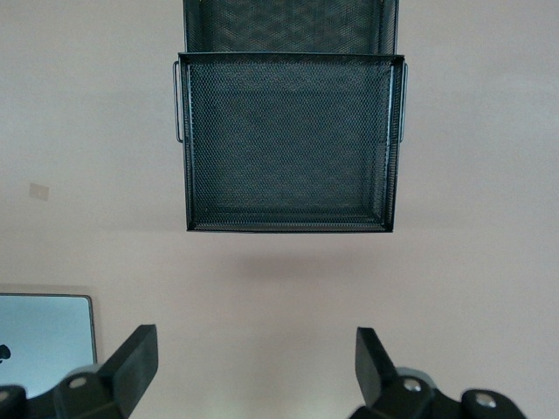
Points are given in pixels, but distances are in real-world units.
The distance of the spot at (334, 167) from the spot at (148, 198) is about 0.305 meters.
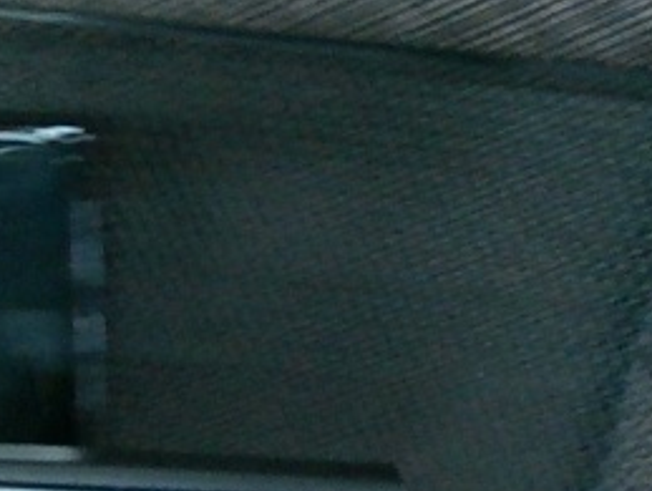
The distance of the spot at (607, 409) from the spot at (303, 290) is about 0.105 meters.
